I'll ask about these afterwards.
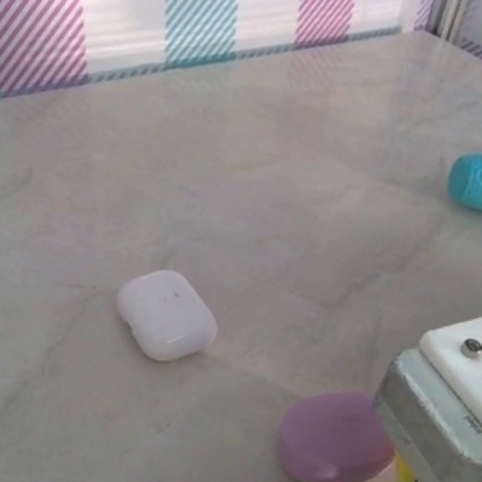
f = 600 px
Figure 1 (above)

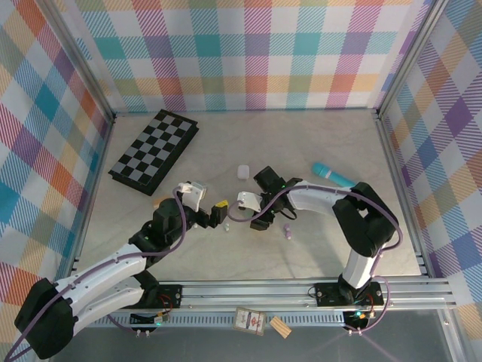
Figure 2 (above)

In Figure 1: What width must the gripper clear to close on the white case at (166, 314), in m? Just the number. 0.043
